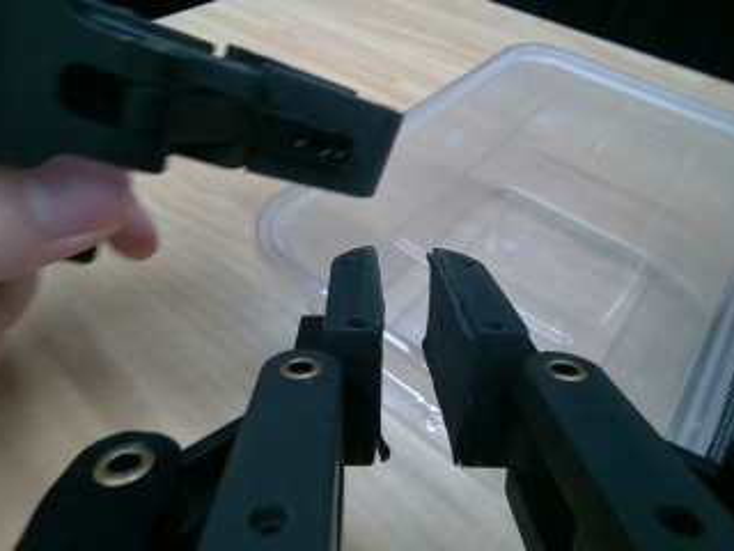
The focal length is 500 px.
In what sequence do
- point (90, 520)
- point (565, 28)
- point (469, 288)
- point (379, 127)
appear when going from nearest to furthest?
point (90, 520), point (469, 288), point (379, 127), point (565, 28)

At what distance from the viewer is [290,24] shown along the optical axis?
1.216ft

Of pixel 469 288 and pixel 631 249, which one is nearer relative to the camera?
pixel 469 288

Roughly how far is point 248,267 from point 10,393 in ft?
0.30

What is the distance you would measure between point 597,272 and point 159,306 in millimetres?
186

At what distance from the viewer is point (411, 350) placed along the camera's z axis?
179 mm

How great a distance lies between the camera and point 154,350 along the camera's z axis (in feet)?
0.58

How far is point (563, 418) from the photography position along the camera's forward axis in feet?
0.20

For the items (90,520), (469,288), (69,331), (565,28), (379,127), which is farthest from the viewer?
(565,28)

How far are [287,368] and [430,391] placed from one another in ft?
0.37

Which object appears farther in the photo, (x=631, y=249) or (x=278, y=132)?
(x=631, y=249)

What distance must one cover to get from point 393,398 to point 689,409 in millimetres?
105

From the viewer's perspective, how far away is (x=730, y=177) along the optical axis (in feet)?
0.92

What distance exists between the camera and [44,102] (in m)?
0.07

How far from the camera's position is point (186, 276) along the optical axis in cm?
20.1

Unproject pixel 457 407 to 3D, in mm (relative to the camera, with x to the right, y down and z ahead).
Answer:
(15, 22, 81)

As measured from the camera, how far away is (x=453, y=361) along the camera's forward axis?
0.277 feet

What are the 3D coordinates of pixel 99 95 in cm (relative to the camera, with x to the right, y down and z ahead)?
(-4.0, -2.7, 7.4)

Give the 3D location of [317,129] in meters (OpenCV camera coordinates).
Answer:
(-0.011, -0.034, 0.116)

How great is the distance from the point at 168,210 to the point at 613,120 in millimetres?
269

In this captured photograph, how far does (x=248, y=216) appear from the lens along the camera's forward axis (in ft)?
0.75

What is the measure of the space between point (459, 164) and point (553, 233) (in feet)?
0.21

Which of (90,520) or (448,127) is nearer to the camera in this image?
(90,520)
